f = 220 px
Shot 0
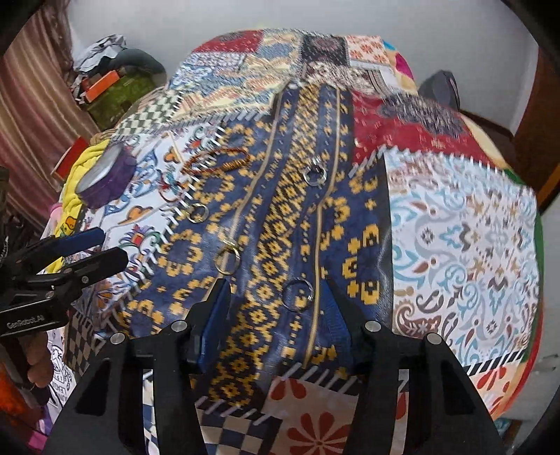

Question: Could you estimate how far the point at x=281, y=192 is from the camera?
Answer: 7.0 inches from the camera.

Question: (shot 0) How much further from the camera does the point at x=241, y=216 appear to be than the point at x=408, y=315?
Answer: It's 3.3 inches farther away.

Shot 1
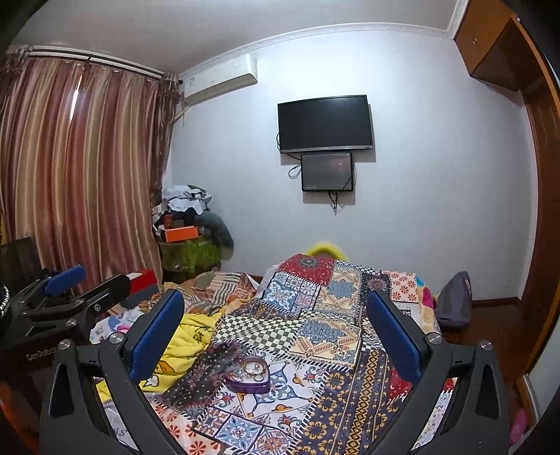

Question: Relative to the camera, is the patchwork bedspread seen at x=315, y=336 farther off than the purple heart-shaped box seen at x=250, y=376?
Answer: yep

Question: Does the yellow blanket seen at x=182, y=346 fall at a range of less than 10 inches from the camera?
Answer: nope

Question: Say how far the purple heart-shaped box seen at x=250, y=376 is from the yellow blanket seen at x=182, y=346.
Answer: I'd say 12.0 inches.

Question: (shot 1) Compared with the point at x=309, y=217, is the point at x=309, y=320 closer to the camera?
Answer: yep

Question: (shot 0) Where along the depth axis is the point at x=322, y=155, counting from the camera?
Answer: Around 7.8 inches.

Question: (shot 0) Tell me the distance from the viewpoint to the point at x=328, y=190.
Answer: It's 6.6 inches away.

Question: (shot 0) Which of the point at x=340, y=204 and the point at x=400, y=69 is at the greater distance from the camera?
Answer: The more distant is the point at x=400, y=69.

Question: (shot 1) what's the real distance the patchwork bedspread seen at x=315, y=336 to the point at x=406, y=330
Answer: Looks like 19.1 inches.

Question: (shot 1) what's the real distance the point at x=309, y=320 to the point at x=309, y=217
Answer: About 46.3 inches.

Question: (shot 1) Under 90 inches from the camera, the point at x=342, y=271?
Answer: yep

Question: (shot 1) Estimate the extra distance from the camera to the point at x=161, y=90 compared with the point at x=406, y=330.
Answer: 68.2 inches farther.

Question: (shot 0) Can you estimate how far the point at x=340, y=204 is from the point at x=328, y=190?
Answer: I'd say 1.4 inches.

